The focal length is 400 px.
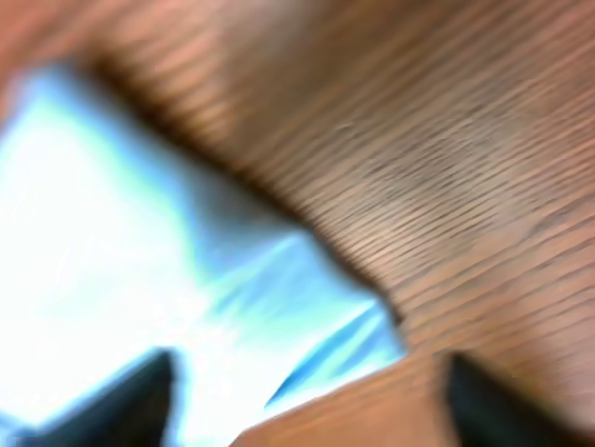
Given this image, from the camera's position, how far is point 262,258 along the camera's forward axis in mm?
158

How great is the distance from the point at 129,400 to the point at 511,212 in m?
0.134

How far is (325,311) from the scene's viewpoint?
170 millimetres

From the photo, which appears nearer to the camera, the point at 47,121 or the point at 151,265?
the point at 47,121

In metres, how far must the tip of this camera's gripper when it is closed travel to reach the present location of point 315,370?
0.100

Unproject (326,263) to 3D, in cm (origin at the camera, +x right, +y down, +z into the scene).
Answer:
(1.2, 1.6, 16.2)

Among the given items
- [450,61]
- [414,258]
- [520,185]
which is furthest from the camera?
[414,258]

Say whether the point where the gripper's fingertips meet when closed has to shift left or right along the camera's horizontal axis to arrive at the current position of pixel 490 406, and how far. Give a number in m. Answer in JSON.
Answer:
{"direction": "right", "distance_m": 0.030}

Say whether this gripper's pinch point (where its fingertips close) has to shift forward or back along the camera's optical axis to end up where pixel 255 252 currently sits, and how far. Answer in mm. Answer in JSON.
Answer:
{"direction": "forward", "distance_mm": 62}

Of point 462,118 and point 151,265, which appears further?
point 151,265

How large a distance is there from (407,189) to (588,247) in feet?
0.248

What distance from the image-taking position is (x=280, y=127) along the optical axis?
13.2cm

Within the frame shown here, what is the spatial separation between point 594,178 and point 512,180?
27 millimetres

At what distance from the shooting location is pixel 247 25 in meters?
0.115

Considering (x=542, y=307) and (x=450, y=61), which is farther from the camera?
(x=542, y=307)

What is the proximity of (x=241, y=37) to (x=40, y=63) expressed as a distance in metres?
0.065

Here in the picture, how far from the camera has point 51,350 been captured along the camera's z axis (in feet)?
0.661

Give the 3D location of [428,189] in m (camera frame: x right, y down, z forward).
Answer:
(0.046, -0.012, 0.141)

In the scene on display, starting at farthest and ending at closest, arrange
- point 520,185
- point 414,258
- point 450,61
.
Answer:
point 414,258 > point 520,185 > point 450,61

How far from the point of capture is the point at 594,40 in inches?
4.28

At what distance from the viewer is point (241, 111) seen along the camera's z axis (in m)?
0.130

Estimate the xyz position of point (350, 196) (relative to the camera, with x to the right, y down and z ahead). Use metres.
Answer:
(0.019, -0.010, 0.145)

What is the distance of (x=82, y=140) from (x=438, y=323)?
0.523ft

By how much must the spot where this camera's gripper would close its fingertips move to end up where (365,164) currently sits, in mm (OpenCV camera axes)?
(20, -55, 43)

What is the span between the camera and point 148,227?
0.501 feet

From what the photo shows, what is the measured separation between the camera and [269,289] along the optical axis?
0.166 meters

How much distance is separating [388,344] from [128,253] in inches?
4.77
